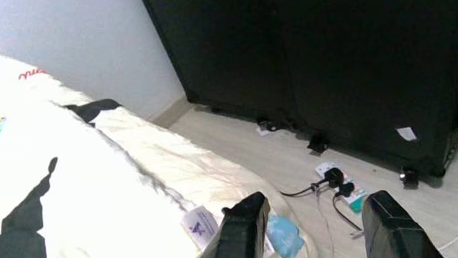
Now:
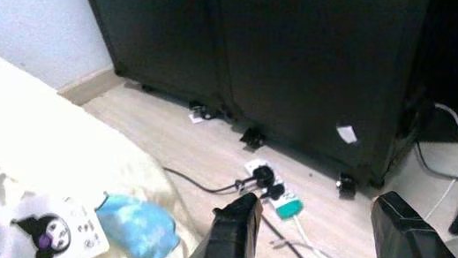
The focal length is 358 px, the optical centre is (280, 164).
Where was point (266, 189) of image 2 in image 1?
[337, 188]
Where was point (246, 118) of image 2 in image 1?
[310, 127]
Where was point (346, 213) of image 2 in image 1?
[411, 201]
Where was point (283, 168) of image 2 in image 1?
[350, 168]
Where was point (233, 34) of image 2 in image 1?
[295, 59]
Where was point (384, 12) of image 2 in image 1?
[433, 32]
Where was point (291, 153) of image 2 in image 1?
[354, 152]
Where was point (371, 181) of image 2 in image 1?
[432, 171]
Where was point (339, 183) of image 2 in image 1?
[402, 175]
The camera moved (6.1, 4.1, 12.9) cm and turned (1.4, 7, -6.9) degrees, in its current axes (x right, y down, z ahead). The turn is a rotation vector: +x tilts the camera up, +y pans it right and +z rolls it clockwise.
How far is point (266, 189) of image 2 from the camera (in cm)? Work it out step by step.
Same point in image 1: (337, 188)
Lens distortion: small
Without the rotation = (337, 188) rotated by (-1.4, -7, 6.9) degrees = (289, 200)
Shift in x = 289 - 266 = 23 px
Pixels from centre = 289 - 280 = 9 px
Depth = (focal length * move right - pixels from centre * move ahead) / shift = (358 * 6.1 - 9 * 12.9) / 23 = (2183.8 - 116.1) / 23 = 2067.7 / 23 = 89.9 cm
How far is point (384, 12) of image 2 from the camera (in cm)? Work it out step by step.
Same point in image 1: (433, 32)
Lens distortion: small
Without the rotation = (433, 32) rotated by (-1.4, -7, 6.9) degrees = (396, 63)
Shift in y = 63 - 12 = 51 px
Pixels from centre = 63 - 164 = -101 px
Depth = (focal length * move down - pixels from centre * move ahead) / shift = (358 * 4.1 - (-101) * 12.9) / 51 = (1467.8 - (-1302.9)) / 51 = 2770.7 / 51 = 54.3 cm
